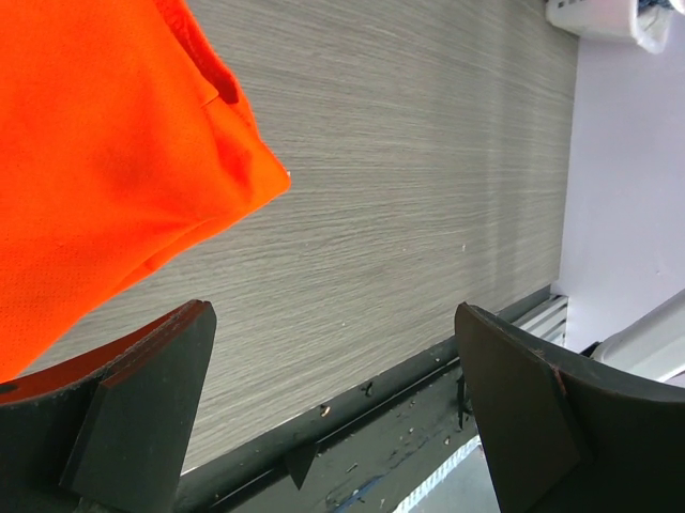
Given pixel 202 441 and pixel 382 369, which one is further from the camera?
pixel 382 369

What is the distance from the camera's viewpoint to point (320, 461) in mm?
326

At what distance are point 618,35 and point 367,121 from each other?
1.358 feet

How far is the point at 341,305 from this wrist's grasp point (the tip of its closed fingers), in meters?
0.175

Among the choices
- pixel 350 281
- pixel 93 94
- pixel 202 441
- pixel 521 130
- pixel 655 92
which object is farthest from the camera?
pixel 655 92

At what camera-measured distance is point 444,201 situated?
16.34 inches

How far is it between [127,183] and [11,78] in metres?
0.048

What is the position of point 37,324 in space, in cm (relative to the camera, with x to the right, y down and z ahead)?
(-11.6, 2.5, 15.8)

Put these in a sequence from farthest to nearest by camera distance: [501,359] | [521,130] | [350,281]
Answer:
[521,130]
[350,281]
[501,359]

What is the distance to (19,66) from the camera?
0.137 meters

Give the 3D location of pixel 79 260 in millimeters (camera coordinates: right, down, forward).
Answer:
(-105, 1, 165)

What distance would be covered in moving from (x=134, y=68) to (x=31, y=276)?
86 mm

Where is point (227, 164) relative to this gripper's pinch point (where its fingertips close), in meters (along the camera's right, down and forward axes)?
(-0.053, -0.064, 0.055)

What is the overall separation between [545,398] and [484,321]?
0.037 m

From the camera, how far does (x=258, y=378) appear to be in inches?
10.75

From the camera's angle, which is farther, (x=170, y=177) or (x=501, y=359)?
(x=170, y=177)

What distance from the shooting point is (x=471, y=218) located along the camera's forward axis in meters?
0.461

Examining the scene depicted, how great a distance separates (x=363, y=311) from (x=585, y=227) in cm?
56.5

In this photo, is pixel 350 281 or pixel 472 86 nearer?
pixel 350 281

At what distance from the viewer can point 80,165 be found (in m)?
0.157

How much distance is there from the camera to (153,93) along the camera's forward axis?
0.158 meters

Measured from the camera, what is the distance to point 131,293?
20.8 centimetres

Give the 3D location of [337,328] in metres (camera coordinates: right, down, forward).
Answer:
(-0.005, 0.054, 0.323)

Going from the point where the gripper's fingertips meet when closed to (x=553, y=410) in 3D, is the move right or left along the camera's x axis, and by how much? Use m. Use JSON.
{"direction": "right", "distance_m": 0.044}

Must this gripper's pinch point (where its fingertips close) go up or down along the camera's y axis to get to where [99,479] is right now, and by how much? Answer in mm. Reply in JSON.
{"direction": "down", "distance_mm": 23}

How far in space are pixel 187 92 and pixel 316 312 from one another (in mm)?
177

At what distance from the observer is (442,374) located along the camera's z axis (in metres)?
0.461
